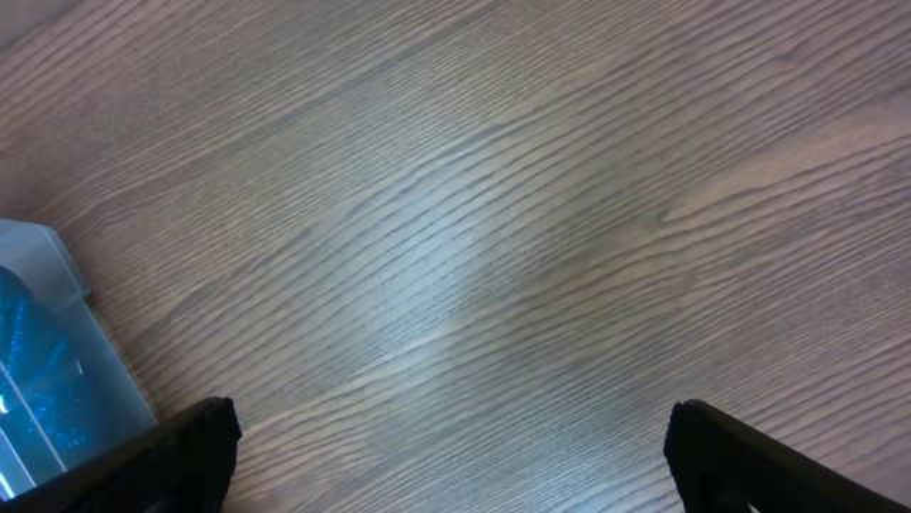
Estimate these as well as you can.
Measured against the claw, the sparkly blue garment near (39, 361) lies left.
From the viewpoint of this photo, the sparkly blue garment is 31.7 centimeters away.
